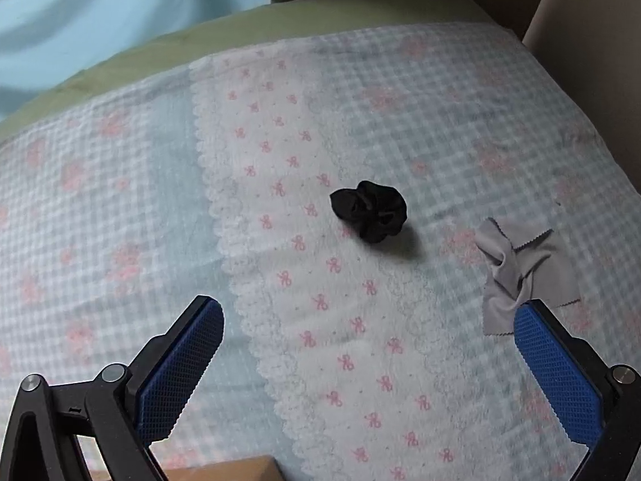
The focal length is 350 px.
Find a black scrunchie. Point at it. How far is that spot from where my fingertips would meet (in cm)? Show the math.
Where the fingertips would meet: at (369, 294), depth ≈ 13.1 cm
Black scrunchie: at (374, 209), depth ≈ 31.4 cm
Forward = object depth - fingertip depth = 31.4 - 13.1 = 18.3 cm
Right of the fingertips ≈ 0.4 cm
Down from the fingertips ≈ -3.0 cm
Total distance = √(forward² + right² + down²) = √(18.3² + 0.4² + (-3.0)²) = 18.5 cm
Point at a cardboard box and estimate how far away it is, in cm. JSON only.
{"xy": [256, 478], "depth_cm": 17.6}
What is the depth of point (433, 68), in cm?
45.6
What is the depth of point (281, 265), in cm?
32.0
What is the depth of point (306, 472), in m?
0.239
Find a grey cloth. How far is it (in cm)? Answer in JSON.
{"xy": [527, 260], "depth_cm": 33.8}
